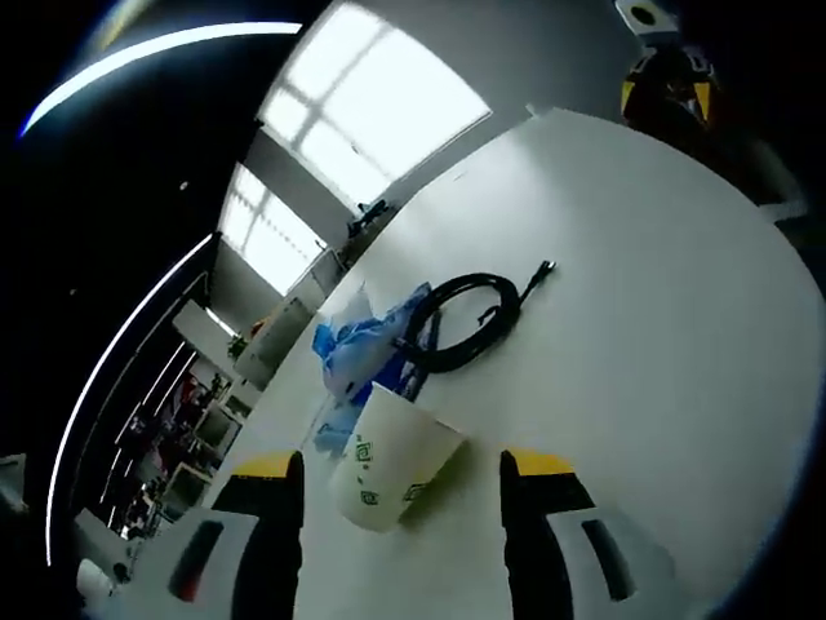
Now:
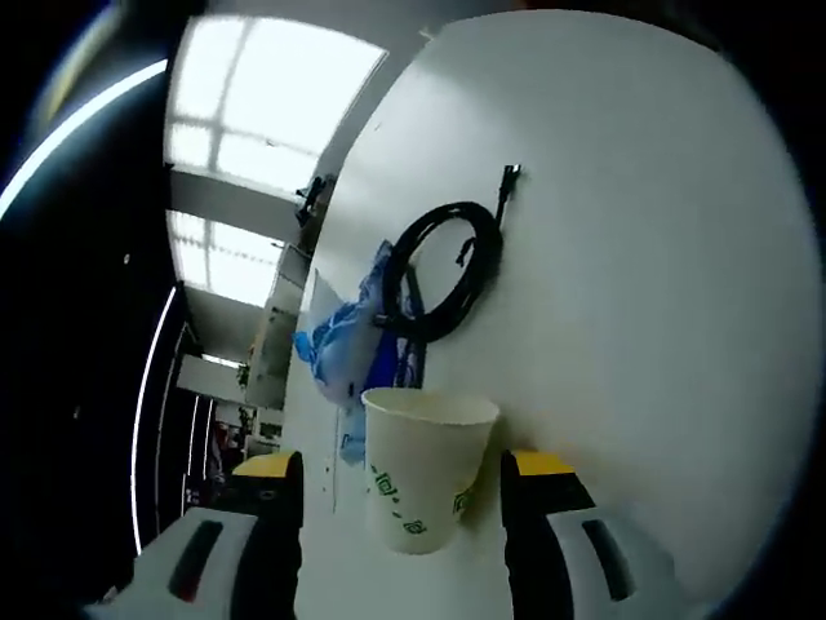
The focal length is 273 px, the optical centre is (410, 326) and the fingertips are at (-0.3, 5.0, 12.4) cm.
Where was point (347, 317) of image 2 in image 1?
[373, 328]
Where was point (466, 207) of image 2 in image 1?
[501, 281]
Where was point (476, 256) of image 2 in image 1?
[494, 321]
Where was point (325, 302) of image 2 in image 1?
[358, 310]
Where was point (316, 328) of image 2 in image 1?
[345, 326]
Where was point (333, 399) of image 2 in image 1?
[331, 389]
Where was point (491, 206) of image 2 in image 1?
[520, 287]
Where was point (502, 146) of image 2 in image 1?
[557, 237]
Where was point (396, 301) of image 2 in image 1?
[417, 334]
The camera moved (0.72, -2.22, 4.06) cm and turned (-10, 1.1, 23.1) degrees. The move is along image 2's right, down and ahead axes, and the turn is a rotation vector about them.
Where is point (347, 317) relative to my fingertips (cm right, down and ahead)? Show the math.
In image 1: (373, 328)
Lens distortion: small
Without the rotation = (373, 328) rotated by (10, -1.1, -23.1) degrees = (362, 297)
Disparity in y = 297 - 317 = -20 px
Pixels from centre = 297 - 326 = -29 px
Depth = (focal length · move down - pixels from centre · move ahead) / disparity = (273 · (-2.22) - (-29) · 4.06) / (-20) = (-606.06 - (-117.74)) / (-20) = -488.32 / (-20) = 24.4 cm
Right of the camera = (x - centre x) · depth / focal length = (347 - 410) · 24.4 / 273 = -5.6 cm
Down from the camera = (y - centre y) · depth / focal length = (317 - 326) · 24.4 / 273 = -0.8 cm
Offset = (right, down, depth) - fingertips = (-5.6, -0.8, 24.4) - (-0.3, 5.0, 12.4) = (-5.3, -5.8, 12.0) cm
Between the fingers? no
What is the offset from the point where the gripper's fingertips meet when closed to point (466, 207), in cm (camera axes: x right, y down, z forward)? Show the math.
In image 1: (501, 281)
Lens distortion: small
Without the rotation = (501, 281) rotated by (10, -1.1, -23.1) degrees = (464, 198)
Disparity in y = 198 - 207 = -9 px, too small to triangulate
Depth ≈ 20.8 cm
Right of the camera ≈ 4.6 cm
Down from the camera ≈ -9.9 cm
Offset = (right, down, depth) - fingertips = (4.6, -9.9, 20.8) - (-0.3, 5.0, 12.4) = (4.9, -14.9, 8.4) cm
Between the fingers? no
